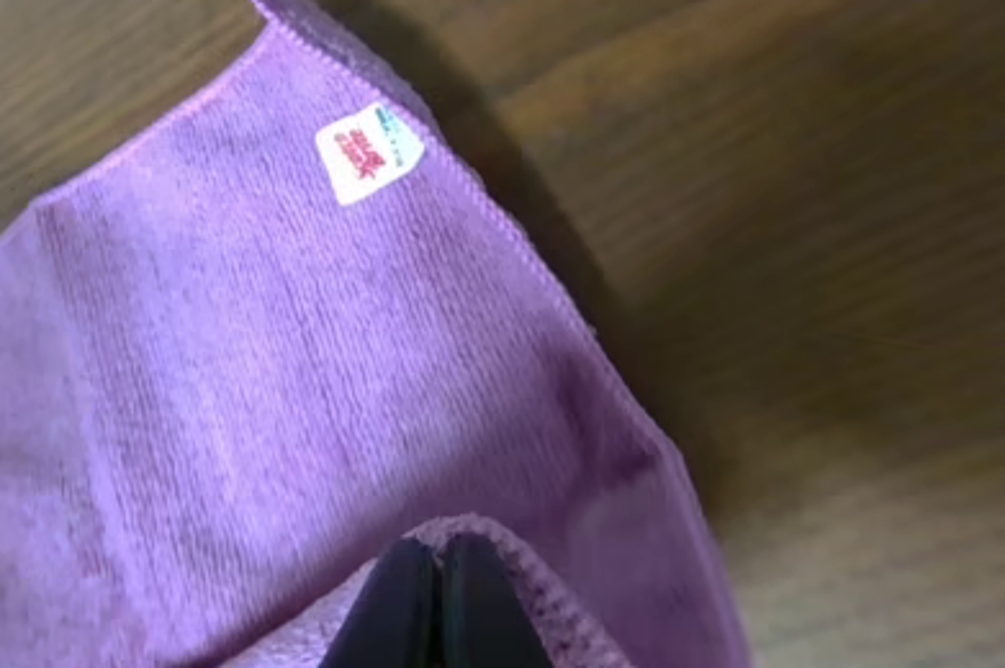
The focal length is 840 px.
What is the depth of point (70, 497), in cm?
23.4
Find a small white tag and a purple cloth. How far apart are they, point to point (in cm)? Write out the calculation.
Small white tag: pixel (368, 145), depth ≈ 20.9 cm
Purple cloth: pixel (242, 376), depth ≈ 21.6 cm
Difference across the image ≈ 6.7 cm
Depth difference = 21.6 - 20.9 = 0.7 cm
Total distance = √(difference across the image² + depth difference²) = √(6.7² + 0.7²) = 6.7 cm
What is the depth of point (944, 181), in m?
0.156
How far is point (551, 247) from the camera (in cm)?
18.8
